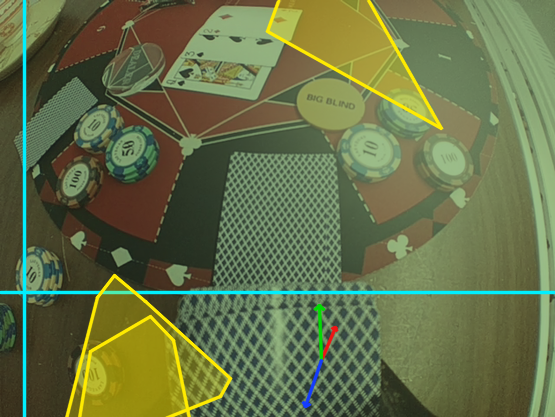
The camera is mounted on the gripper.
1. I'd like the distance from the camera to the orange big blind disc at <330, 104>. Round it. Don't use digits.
Nineteen centimetres.
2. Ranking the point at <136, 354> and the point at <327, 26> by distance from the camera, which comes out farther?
The point at <327, 26>.
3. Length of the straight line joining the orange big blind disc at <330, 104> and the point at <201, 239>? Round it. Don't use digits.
Thirteen centimetres.
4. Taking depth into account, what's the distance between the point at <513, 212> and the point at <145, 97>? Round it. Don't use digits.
Thirty centimetres.
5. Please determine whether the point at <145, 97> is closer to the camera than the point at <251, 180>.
No.
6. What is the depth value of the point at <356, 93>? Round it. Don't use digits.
Twenty centimetres.
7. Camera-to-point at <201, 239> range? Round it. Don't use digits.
Seventeen centimetres.
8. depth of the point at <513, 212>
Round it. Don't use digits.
Seventeen centimetres.
